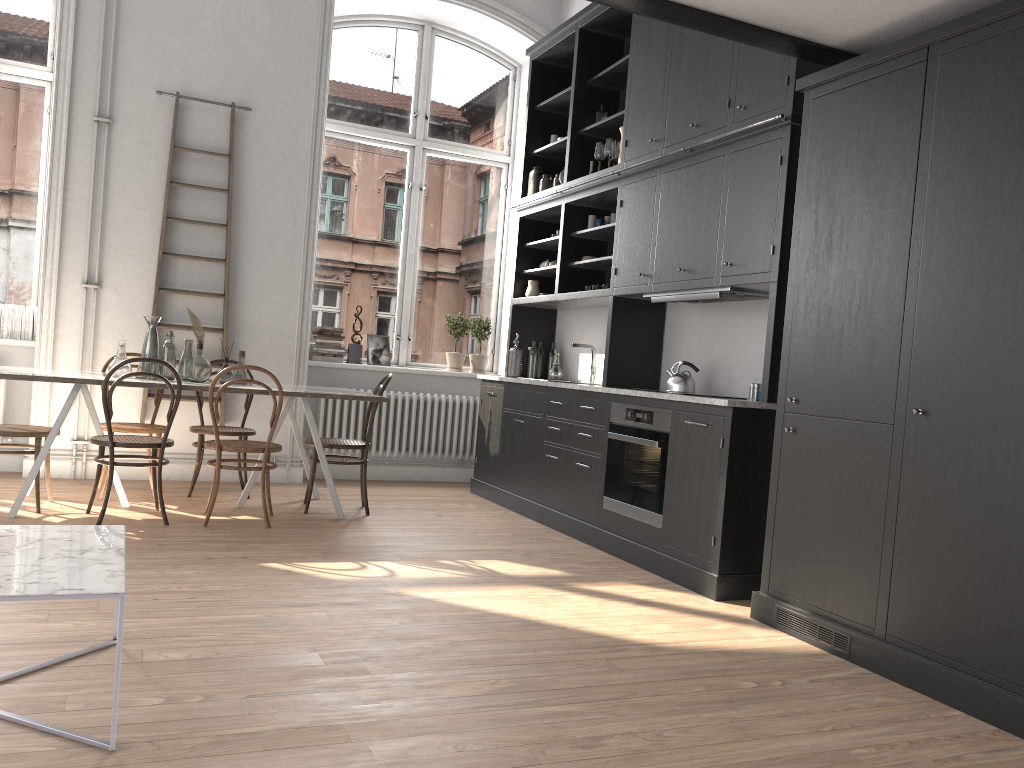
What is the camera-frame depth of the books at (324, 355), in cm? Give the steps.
Edges: (309, 356), (344, 356)
True size across the line of sight ≈ 28.6 cm
Size in the image = 344 - 309 = 35 px
Focal length ≈ 890 px
Depth = focal length · true size / size in the image = 890 · 28.6 / 35 = 727.3 cm
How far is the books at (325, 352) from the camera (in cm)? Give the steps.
Edges: (309, 351), (345, 352)
True size across the line of sight ≈ 29.2 cm
Size in the image = √((345 - 309)² + (352 - 351)²) = 36 px
Depth = focal length · true size / size in the image = 890 · 29.2 / 36 = 721.9 cm
